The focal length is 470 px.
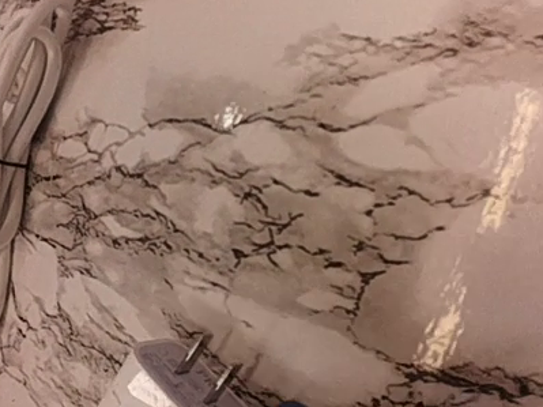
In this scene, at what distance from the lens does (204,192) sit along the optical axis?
0.155 metres

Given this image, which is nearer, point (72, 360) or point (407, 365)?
point (407, 365)

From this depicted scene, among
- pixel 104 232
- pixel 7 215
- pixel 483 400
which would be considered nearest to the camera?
pixel 483 400

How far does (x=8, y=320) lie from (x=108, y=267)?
0.078 m

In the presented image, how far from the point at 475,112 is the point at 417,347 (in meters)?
0.065

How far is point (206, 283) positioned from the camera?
0.491 ft

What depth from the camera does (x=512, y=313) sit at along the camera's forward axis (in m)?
0.107

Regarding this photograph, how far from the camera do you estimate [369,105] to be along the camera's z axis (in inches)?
5.23

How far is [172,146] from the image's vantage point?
0.164 metres

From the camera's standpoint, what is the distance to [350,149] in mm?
134

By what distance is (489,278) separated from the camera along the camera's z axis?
111 mm

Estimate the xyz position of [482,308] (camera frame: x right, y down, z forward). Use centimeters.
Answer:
(5.4, 2.7, 11.1)

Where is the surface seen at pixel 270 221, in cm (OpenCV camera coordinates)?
(0.0, 0.5, 14.2)

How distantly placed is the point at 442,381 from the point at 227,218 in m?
0.081

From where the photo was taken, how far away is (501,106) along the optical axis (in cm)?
11.5

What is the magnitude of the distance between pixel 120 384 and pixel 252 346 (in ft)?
0.139

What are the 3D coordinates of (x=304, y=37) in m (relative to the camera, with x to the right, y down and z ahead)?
(0.011, -0.054, 0.145)

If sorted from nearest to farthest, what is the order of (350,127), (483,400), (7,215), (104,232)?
(483,400), (350,127), (104,232), (7,215)

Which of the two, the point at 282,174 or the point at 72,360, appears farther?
the point at 72,360

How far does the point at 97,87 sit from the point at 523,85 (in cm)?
16.3

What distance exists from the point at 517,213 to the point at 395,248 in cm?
3.4

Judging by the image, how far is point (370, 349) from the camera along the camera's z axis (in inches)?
4.83

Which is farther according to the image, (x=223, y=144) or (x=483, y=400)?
(x=223, y=144)
